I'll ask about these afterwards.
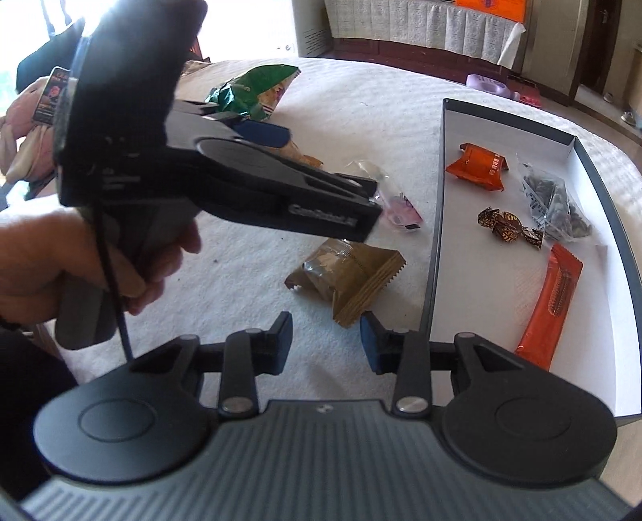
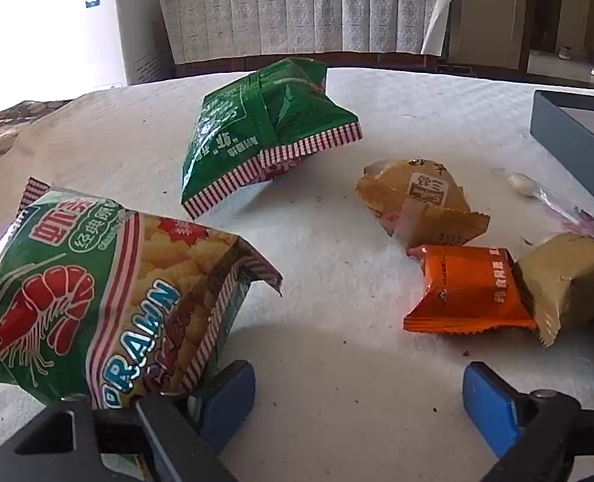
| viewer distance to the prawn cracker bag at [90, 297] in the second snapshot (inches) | 5 |
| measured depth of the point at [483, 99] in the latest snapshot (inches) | 18 |
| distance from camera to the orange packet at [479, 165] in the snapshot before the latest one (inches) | 9 |
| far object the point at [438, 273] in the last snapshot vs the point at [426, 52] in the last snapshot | point at [426, 52] in the last snapshot |
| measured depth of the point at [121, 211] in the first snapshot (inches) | 4 |
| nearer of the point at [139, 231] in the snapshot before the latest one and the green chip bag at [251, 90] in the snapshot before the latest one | point at [139, 231] in the snapshot before the latest one |
